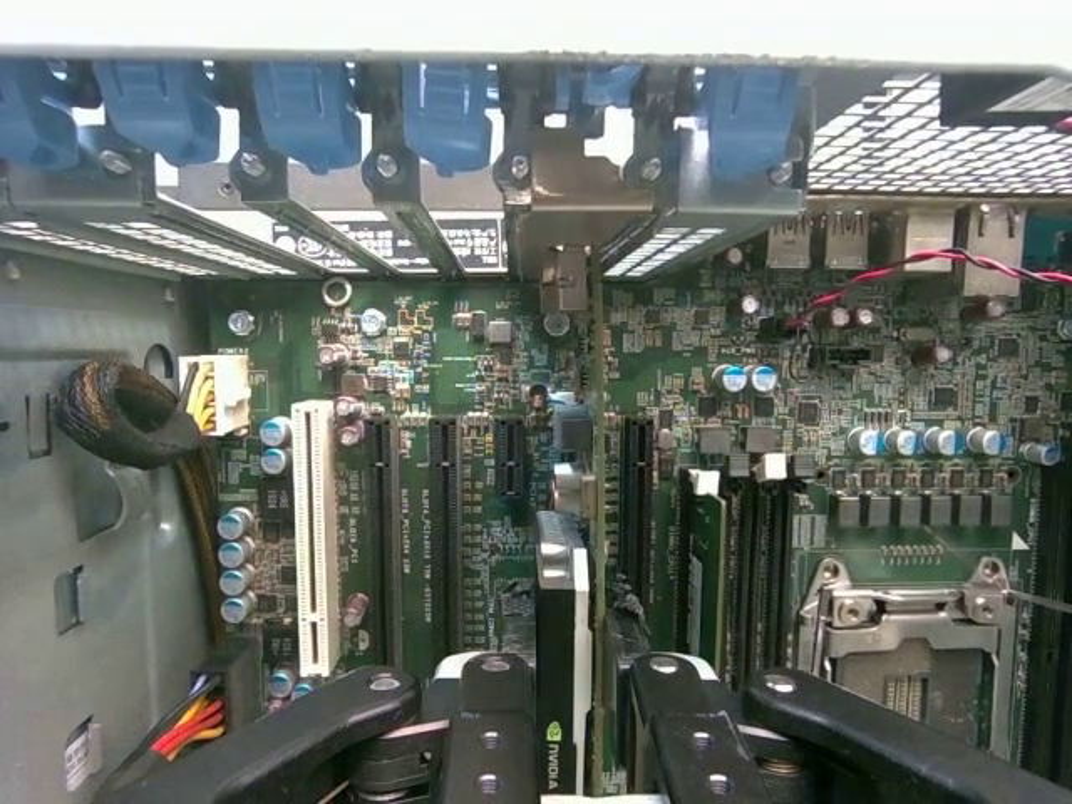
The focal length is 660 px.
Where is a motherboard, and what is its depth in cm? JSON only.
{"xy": [798, 494], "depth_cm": 21.9}
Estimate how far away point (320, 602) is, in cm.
20.5
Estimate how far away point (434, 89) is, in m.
0.088
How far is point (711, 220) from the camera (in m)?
0.111
